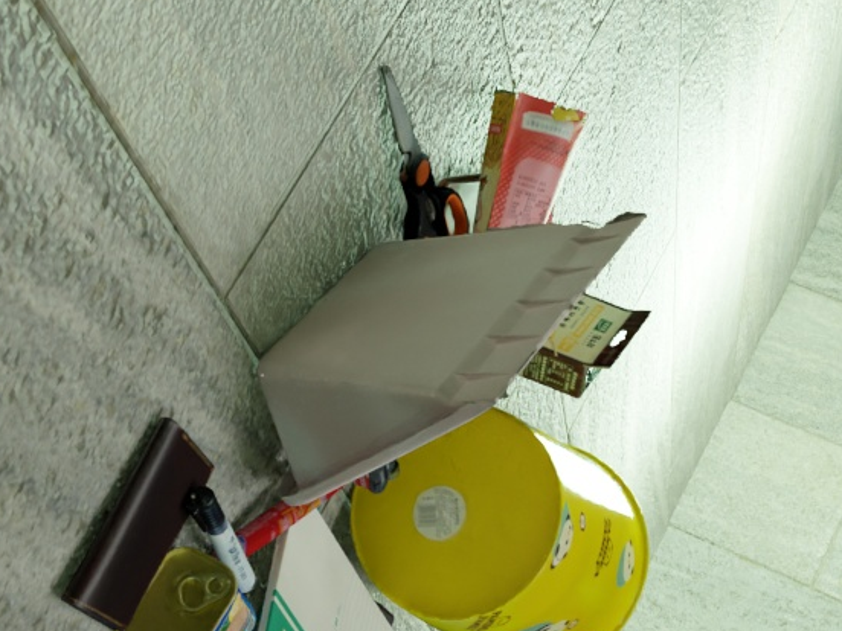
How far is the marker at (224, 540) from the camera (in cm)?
91.9
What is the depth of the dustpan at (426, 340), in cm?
94.2
